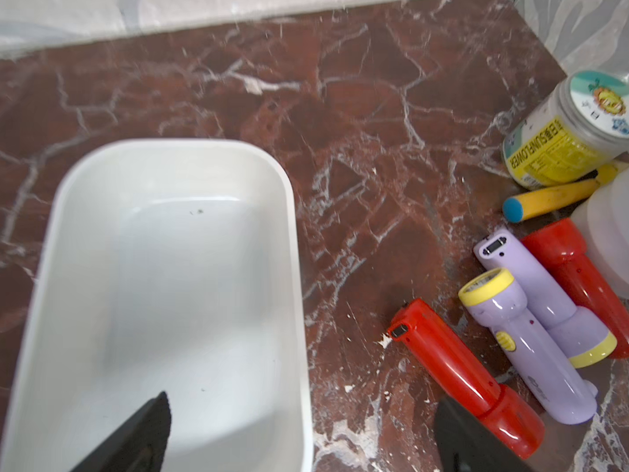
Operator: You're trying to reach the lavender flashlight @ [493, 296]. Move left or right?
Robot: Right
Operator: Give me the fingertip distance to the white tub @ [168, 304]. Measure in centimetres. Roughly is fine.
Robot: 19cm
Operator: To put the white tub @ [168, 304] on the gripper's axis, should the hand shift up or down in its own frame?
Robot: Down
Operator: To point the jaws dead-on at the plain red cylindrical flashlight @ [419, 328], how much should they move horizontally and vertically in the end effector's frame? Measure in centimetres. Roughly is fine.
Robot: 10cm to the right / 8cm down
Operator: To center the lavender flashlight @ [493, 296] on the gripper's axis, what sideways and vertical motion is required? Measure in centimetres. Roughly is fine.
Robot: 16cm to the right / 6cm down
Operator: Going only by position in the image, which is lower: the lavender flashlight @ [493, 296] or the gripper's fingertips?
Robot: The gripper's fingertips
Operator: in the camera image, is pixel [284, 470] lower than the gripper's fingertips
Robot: Yes
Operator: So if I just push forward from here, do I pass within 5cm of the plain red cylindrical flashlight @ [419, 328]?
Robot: No
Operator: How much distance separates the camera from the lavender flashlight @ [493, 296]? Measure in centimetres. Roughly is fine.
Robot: 25cm
